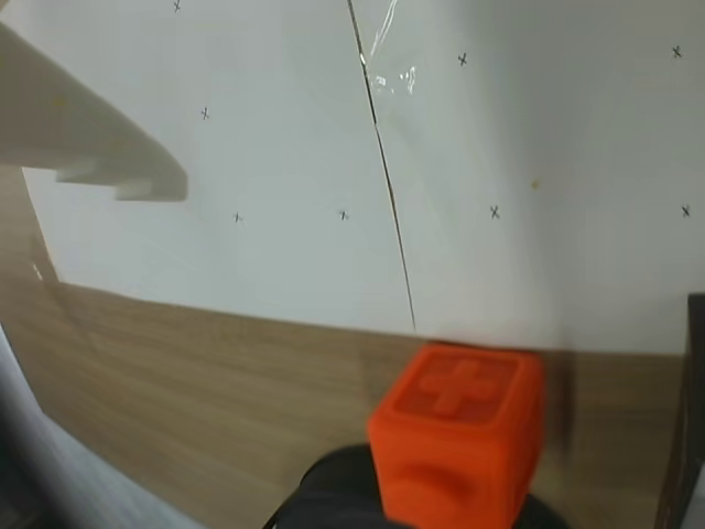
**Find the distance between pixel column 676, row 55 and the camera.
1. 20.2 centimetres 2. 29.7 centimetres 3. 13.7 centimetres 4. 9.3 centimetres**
4. 9.3 centimetres

